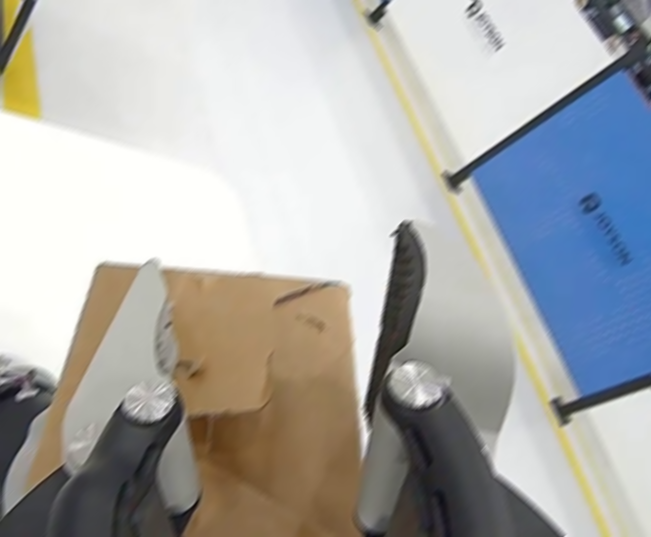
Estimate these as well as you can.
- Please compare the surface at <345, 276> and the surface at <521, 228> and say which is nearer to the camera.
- Looks like the surface at <345, 276>.
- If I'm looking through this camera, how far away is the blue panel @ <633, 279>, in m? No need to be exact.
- 2.5 m or so.
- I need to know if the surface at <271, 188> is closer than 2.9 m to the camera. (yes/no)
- Yes
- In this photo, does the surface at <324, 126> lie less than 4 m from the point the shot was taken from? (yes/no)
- Yes
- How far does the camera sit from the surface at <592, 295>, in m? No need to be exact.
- Roughly 2.6 m from the viewpoint.
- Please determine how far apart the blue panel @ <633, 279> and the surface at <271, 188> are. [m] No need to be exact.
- Somewhere around 1.8 m.
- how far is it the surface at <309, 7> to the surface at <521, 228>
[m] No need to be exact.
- Roughly 1.6 m in a straight line.
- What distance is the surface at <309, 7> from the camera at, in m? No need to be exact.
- Approximately 2.8 m.
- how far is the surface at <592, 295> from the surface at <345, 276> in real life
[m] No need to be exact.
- They're about 1.4 m apart.
